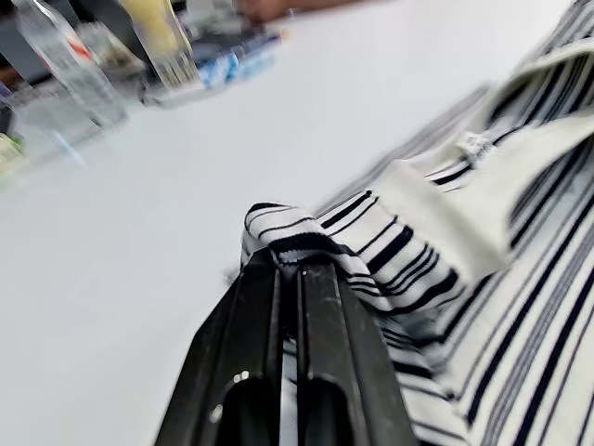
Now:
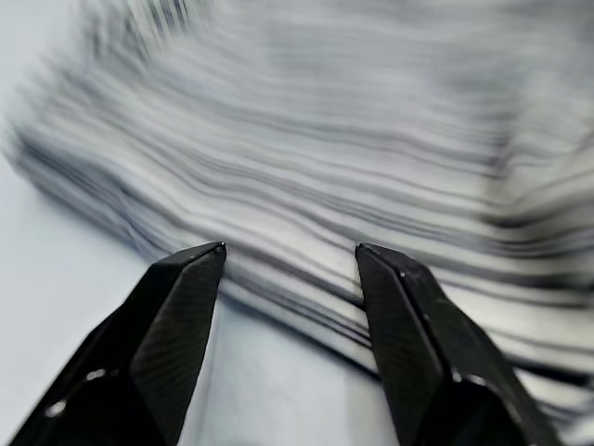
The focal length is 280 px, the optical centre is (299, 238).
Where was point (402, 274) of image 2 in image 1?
on the gripper
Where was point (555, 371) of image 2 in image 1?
moved
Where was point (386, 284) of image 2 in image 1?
on the gripper
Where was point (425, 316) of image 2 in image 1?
on the gripper
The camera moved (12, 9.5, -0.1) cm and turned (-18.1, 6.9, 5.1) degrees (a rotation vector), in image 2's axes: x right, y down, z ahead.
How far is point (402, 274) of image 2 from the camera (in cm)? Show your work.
In image 1: it moves with the camera, so can't triangulate
Estimated depth ≈ 6.8 cm
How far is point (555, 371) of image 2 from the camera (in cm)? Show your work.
In image 1: it moved, so can't triangulate
Estimated depth ≈ 7.2 cm
